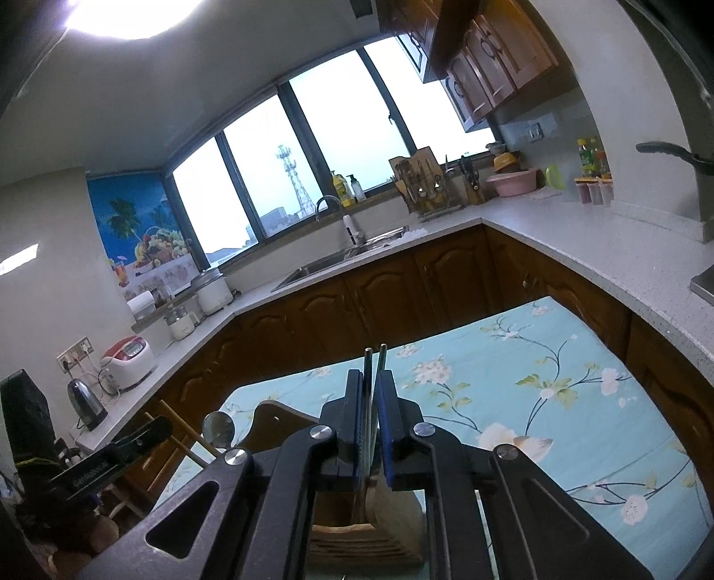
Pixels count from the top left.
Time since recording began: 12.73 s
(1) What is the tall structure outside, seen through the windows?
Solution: A lattice tower
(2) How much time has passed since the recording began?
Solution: 12.73 seconds have passed since the recording began.
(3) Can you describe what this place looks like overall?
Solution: This is a kitchen with dark wooden cabinets and a pale countertop running around a corner beneath a row of windows. A table with a light blue floral cloth stands in the middle, and various utensils, bottles and small appliances line the counters. Black gripper jaws reach in from the bottom of the view, over a basket-like container.
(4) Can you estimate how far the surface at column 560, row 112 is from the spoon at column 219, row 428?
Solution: Just about 1.520 m.
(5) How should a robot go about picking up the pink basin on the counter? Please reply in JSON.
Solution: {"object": "pink basin", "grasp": "pinch the rim from above", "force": "gentle", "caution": "check for contents and avoid knocking nearby items"}
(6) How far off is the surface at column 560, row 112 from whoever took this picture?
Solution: Estimated at 0.754 m.
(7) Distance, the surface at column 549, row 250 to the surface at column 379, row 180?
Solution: I'd say 1.486 m.
